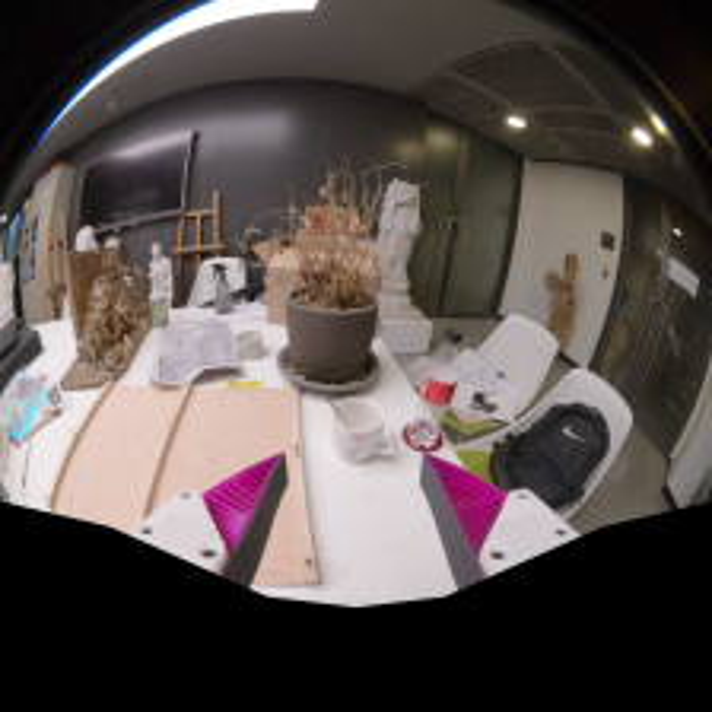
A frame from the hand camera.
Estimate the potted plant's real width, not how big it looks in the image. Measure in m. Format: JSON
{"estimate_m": 0.197}
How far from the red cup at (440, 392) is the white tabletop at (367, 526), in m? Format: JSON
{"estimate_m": 0.249}
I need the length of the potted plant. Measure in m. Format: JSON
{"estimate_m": 0.312}
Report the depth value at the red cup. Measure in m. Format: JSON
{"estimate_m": 0.453}
